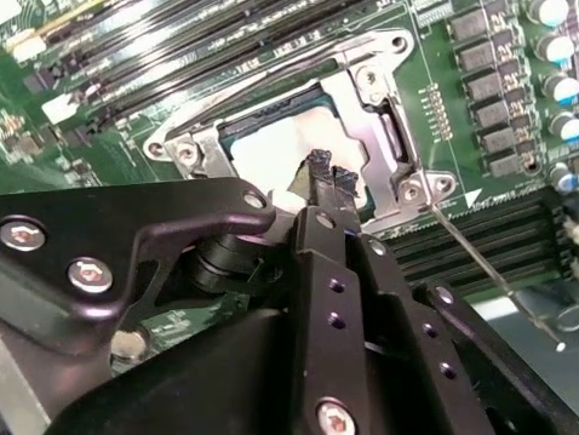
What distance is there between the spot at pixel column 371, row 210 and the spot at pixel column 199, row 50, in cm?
It's about 8.3 centimeters.
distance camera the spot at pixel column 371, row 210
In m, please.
0.182 meters or so.
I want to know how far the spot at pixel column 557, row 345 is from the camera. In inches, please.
It's 7.2 inches away.
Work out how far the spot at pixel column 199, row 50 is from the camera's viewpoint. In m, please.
Around 0.159 meters.
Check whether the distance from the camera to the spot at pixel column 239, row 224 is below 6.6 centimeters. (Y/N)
N
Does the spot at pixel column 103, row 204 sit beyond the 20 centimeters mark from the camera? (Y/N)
N
